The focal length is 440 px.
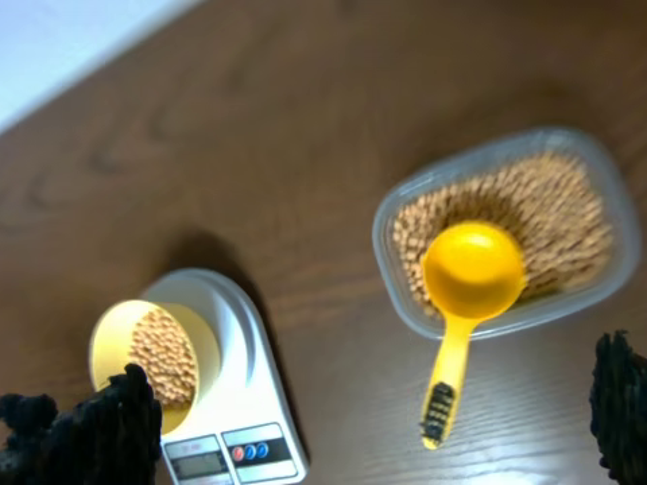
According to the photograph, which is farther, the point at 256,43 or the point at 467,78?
the point at 256,43

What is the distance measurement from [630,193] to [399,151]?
0.595 feet

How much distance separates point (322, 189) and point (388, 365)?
0.17 m

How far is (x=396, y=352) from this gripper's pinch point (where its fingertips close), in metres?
0.30

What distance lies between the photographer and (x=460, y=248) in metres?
0.29

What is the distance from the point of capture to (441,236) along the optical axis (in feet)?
0.94

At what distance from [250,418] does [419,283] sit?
0.717ft

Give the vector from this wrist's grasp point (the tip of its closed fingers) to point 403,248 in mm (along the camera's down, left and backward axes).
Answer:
(-30, -52, -228)

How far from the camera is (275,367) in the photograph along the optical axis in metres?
0.42

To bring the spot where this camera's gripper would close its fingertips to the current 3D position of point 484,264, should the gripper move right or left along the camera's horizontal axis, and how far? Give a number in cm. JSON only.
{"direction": "right", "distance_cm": 10.1}

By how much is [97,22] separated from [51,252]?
270 mm

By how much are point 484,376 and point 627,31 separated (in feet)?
0.94

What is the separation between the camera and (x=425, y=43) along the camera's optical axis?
0.36m

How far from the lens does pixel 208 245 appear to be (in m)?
0.46

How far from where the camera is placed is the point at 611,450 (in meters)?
0.08

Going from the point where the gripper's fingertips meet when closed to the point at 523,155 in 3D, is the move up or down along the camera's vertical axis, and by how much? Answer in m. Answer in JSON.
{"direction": "up", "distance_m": 0.093}

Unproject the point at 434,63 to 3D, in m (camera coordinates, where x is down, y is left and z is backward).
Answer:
(-0.151, -0.094, -0.361)

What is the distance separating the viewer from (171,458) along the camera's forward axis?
46.0 cm

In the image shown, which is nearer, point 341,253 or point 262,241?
point 341,253

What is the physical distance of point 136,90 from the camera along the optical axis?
0.49 m

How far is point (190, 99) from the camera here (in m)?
0.46

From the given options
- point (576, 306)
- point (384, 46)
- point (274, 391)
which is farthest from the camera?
point (274, 391)

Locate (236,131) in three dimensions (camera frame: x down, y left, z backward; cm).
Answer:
(-11.0, 8.5, -44.0)

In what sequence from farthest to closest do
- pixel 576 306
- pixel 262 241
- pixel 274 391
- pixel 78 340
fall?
1. pixel 78 340
2. pixel 262 241
3. pixel 274 391
4. pixel 576 306

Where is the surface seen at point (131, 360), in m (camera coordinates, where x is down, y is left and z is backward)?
(0.112, 0.182, -0.432)

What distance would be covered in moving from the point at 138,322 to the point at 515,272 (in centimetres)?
33.9

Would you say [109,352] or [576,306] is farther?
[109,352]
